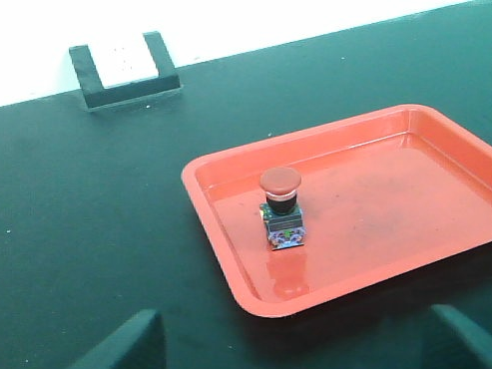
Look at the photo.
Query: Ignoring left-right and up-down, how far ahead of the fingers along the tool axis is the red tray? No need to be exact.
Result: 42 cm
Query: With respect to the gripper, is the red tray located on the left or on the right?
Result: Right
